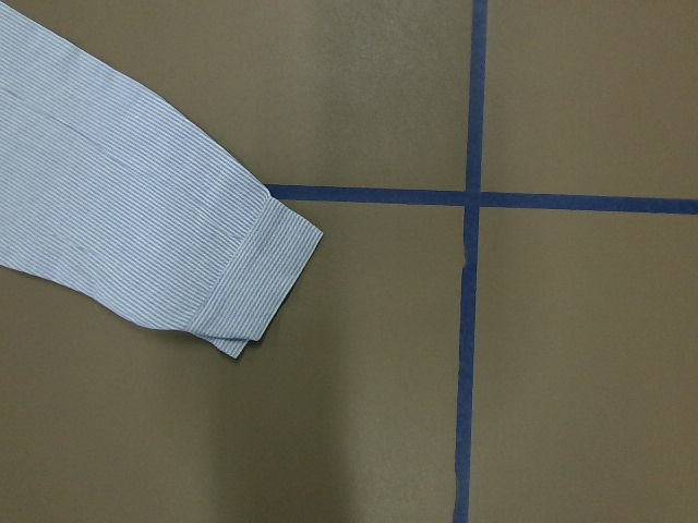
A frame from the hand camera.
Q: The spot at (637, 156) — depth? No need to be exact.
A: 34 cm
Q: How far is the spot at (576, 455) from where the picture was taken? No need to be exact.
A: 33 cm
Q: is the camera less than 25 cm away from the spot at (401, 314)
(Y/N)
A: N
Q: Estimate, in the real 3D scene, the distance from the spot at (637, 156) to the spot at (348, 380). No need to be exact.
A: 24 cm
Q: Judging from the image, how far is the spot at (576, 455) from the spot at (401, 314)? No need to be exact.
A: 15 cm
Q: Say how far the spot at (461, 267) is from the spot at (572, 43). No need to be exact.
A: 17 cm
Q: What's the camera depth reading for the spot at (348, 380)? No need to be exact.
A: 34 cm
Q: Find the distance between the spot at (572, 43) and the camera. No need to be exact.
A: 34 cm
